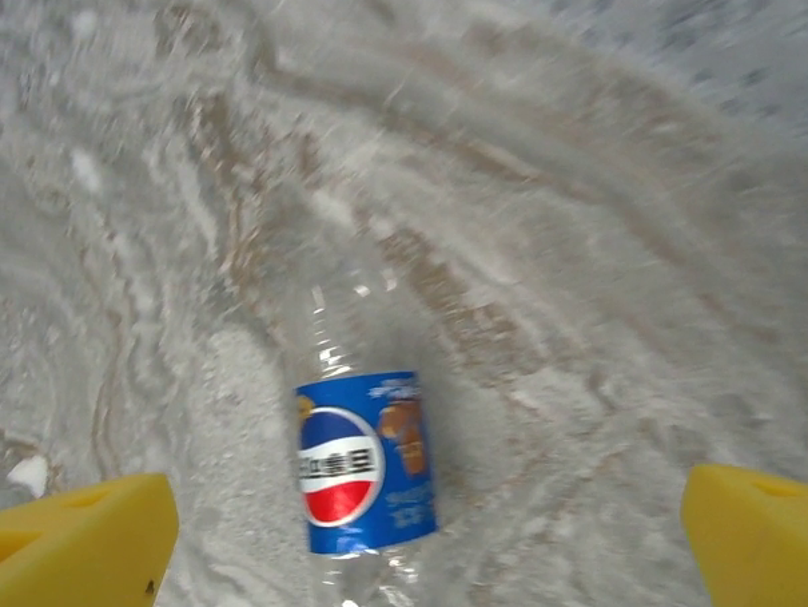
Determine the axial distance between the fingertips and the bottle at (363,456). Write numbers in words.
one hundred thirteen millimetres
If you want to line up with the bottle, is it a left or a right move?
left
